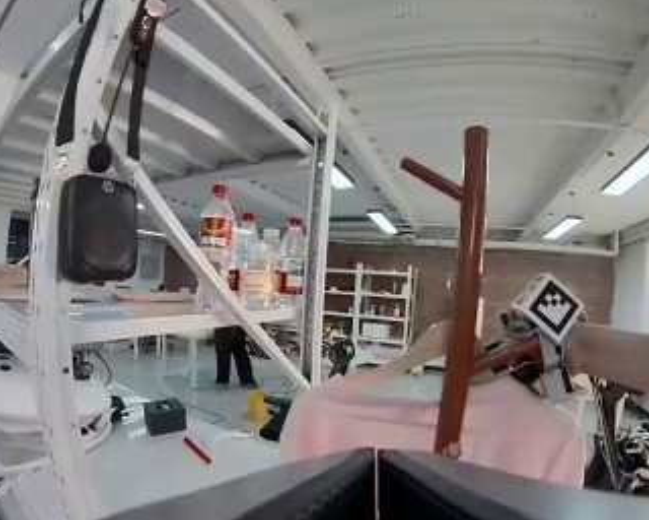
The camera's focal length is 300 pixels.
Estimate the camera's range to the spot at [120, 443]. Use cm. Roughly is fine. 73 cm
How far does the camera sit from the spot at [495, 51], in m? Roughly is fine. 1.43 m
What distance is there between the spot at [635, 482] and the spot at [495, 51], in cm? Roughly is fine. 246 cm
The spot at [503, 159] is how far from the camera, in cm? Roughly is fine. 268 cm
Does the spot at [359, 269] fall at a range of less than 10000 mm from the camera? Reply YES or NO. YES
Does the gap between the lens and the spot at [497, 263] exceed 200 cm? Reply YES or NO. YES
